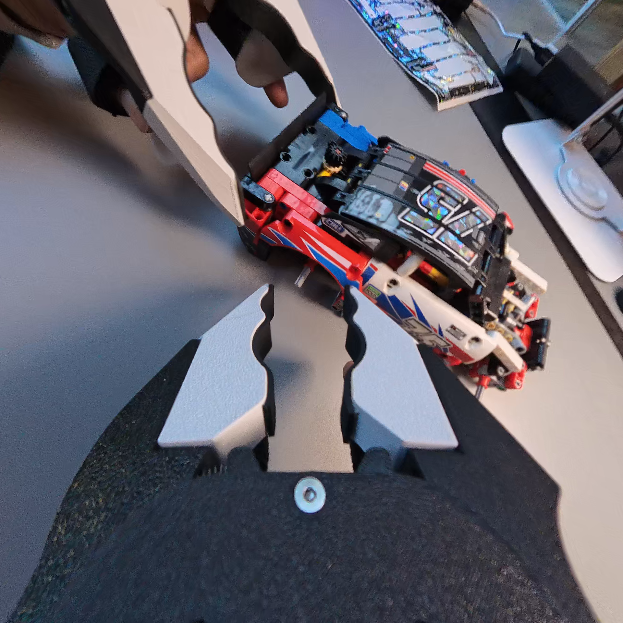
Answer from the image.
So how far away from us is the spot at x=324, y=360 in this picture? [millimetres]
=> 179 mm
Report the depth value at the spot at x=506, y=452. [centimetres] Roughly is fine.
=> 6 cm
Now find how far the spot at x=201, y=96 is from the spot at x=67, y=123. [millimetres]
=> 95 mm
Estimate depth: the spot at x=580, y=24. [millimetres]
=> 2610 mm
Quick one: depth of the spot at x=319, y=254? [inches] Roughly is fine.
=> 6 in
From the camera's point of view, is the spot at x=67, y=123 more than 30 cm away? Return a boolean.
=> false
